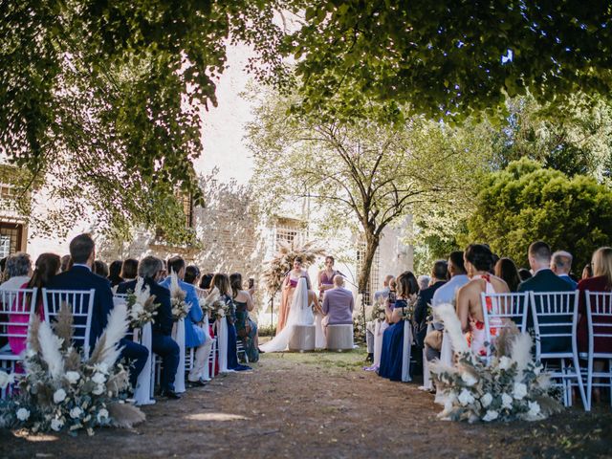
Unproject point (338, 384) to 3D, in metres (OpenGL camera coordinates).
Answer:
(0.46, -2.22, -9.13)

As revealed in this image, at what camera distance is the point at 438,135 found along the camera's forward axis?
19453mm

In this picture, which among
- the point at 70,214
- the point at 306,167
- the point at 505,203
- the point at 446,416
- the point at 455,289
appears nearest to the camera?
the point at 446,416

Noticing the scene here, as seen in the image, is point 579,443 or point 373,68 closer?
point 579,443

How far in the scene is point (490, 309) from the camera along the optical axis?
258 inches

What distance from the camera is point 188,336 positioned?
28.4 feet

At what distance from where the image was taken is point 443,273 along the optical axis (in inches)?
349

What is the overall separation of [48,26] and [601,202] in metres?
24.1

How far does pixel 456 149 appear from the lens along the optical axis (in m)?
19.7

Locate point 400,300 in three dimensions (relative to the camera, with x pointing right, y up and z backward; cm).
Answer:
(145, -110, -984)

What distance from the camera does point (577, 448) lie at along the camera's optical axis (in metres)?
5.01

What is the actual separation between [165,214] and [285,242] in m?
10.5

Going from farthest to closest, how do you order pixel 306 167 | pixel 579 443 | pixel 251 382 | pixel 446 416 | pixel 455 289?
pixel 306 167, pixel 251 382, pixel 455 289, pixel 446 416, pixel 579 443

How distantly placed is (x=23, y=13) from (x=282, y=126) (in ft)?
39.0

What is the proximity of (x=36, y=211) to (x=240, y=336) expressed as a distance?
6.51 m

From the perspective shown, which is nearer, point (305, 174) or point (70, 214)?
point (70, 214)

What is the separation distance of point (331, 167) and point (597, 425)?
15109 millimetres

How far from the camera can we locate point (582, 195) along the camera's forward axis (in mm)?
26156

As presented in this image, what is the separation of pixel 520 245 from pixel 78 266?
22296 mm

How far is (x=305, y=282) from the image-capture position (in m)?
15.2

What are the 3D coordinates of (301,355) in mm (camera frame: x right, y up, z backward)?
(-95, -2766, -14031)

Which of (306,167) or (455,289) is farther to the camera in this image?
(306,167)

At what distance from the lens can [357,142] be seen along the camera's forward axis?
63.9 feet
